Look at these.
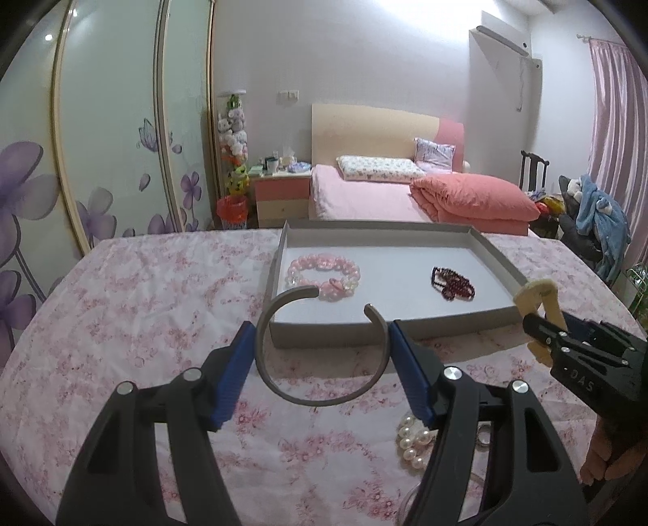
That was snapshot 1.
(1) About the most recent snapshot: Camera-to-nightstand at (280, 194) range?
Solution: Approximately 1.88 m.
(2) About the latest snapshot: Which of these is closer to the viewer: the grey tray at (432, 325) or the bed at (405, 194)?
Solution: The grey tray.
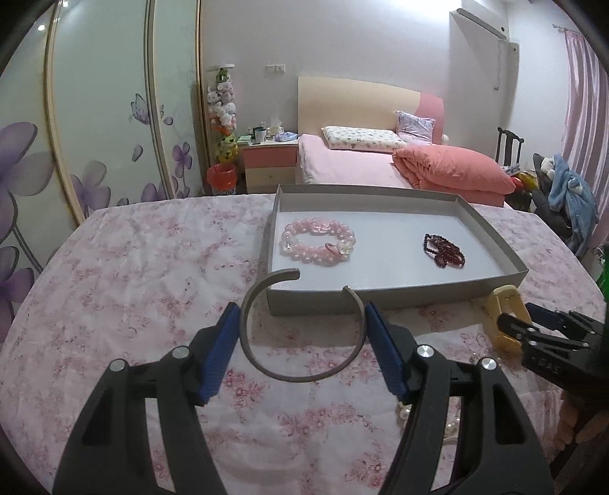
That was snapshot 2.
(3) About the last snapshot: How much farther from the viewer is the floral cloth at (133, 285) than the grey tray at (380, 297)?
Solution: Approximately 0.03 m.
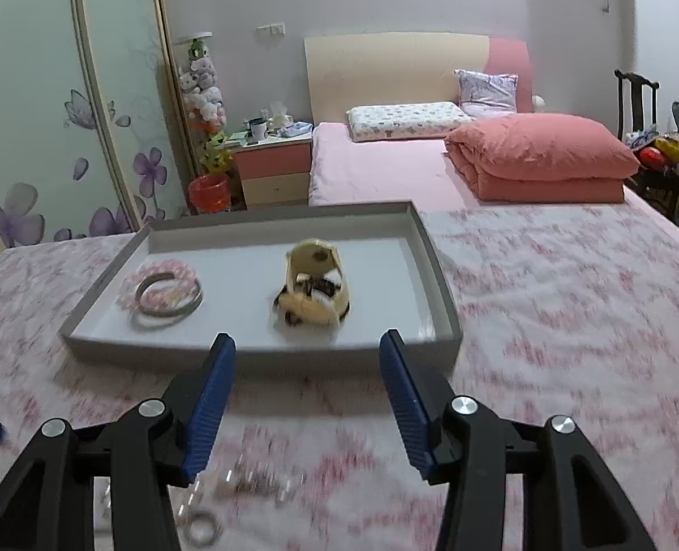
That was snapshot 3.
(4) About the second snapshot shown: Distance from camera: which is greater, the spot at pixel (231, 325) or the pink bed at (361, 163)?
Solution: The pink bed at (361, 163).
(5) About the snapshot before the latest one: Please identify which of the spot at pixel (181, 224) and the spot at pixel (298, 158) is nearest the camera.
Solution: The spot at pixel (181, 224).
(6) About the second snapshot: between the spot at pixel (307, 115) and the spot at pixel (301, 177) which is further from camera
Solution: The spot at pixel (307, 115).
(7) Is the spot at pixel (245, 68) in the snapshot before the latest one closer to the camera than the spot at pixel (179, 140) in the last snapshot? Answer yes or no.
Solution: Yes.
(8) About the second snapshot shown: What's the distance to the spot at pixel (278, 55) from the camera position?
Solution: Approximately 1.50 m.
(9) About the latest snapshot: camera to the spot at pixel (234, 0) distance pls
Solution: Approximately 1.57 m.
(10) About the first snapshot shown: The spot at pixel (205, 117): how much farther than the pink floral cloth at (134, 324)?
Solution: Approximately 1.41 m.
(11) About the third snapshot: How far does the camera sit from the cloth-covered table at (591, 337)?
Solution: Approximately 0.23 m.
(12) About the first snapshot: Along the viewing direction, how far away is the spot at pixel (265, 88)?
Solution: Approximately 1.67 m.
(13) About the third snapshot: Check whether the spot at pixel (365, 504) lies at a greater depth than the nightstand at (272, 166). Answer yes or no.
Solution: No.
